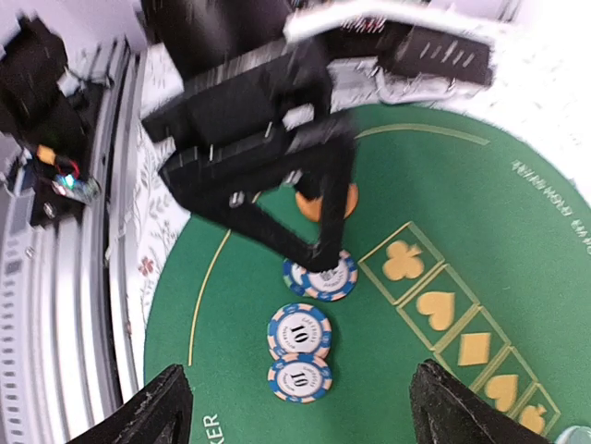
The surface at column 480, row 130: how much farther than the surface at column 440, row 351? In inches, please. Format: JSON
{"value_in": 3.6}
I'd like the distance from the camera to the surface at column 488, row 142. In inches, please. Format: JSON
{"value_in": 11.2}
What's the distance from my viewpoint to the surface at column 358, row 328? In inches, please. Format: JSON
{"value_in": 8.2}
